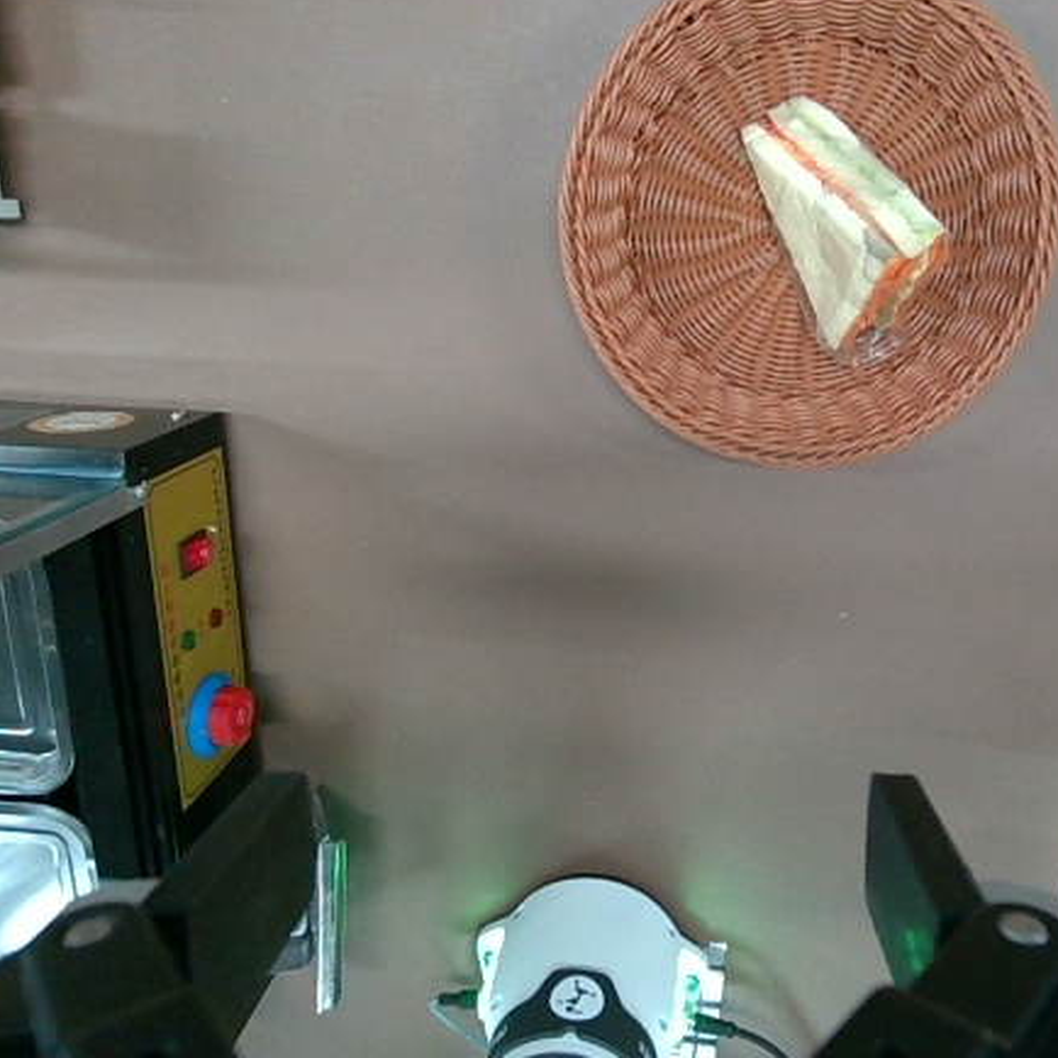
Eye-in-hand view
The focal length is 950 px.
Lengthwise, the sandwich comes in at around 136mm.
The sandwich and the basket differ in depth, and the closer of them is the sandwich.
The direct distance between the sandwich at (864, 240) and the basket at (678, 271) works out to 151mm.
